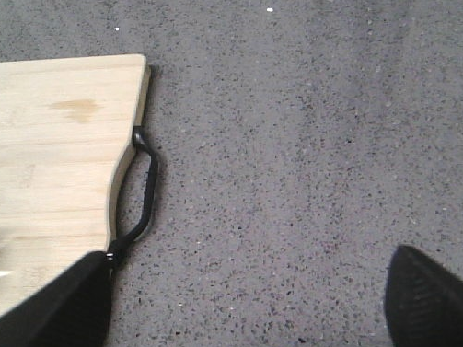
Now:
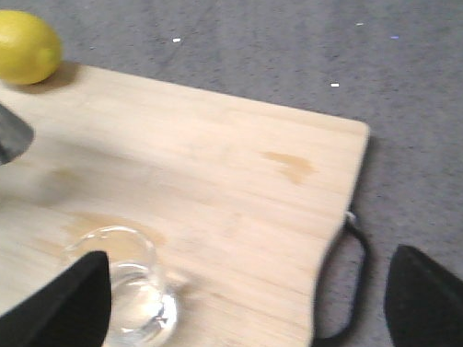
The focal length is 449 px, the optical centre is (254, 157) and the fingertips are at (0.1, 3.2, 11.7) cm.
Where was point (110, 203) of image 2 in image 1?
out of view
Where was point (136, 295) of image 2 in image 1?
out of view
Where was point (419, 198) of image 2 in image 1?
[197, 105]
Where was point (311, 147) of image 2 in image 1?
[94, 88]
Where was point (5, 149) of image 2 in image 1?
out of view
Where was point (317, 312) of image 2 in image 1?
[117, 221]
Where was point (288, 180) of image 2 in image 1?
[76, 122]
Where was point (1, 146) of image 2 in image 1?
out of view
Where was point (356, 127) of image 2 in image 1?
[134, 60]
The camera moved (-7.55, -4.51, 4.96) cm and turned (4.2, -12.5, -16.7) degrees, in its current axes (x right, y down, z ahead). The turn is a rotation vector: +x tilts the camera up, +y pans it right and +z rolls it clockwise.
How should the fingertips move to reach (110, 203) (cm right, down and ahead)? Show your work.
In image 1: out of view, so can't triangulate
Depth ≈ 32.7 cm
Right of the camera = (x − centre x) × depth ÷ focal length = (110 − 254) × 32.7 ÷ 449 = -10.5 cm
Down from the camera = (y − centre y) × depth ÷ focal length = (203 − 157) × 32.7 ÷ 449 = 3.4 cm
Offset = (right, down, depth) − fingertips = (-10.5, 3.4, 32.7) − (0.1, 3.2, 11.7) = (-10.6, 0.2, 21.0) cm
Between the fingers? no
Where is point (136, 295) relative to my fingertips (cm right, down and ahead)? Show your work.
In image 1: out of view, so can't triangulate
Depth ≈ 27.3 cm
Right of the camera = (x − centre x) × depth ÷ focal length = (136 − 254) × 27.3 ÷ 449 = -7.2 cm
Down from the camera = (y − centre y) × depth ÷ focal length = (295 − 157) × 27.3 ÷ 449 = 8.4 cm
Offset = (right, down, depth) − fingertips = (-7.2, 8.4, 27.3) − (0.1, 3.2, 11.7) = (-7.3, 5.2, 15.6) cm
Between the fingers? no
